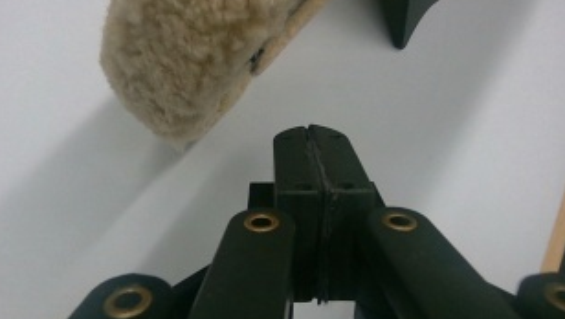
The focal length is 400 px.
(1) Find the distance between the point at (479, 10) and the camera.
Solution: 8.9 inches.
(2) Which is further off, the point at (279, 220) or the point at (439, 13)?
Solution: That would be the point at (439, 13).
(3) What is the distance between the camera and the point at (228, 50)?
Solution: Estimated at 3.1 inches.
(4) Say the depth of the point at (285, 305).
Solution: I'd say 2.3 inches.
